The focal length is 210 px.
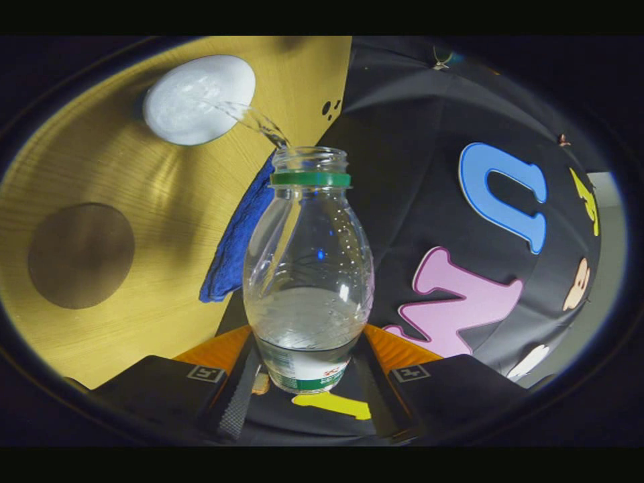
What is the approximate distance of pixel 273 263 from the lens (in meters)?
0.088

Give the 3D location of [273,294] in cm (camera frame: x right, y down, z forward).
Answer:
(-2.2, 2.7, 8.8)

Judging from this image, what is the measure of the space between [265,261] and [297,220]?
0.025 m

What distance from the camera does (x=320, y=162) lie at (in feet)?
0.286

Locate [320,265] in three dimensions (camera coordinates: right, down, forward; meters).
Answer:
(-0.001, 0.012, 0.087)

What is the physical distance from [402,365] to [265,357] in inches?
3.31

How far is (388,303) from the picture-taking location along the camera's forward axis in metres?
0.407

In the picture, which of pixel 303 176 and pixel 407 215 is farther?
pixel 407 215

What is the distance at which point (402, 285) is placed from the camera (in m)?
0.405

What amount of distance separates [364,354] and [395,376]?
35 millimetres

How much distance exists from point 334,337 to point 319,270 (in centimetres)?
4.3

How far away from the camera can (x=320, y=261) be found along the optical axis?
0.287 feet

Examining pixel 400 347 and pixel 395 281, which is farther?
pixel 395 281

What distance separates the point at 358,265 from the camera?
0.093m

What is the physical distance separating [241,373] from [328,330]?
0.168 feet

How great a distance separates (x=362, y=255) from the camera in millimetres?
96

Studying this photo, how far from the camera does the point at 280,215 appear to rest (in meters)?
0.090

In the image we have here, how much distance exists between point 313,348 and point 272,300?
0.122 feet

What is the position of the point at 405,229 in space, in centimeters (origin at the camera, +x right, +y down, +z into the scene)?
(18.8, -3.4, 42.8)

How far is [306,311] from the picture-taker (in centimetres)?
8.8
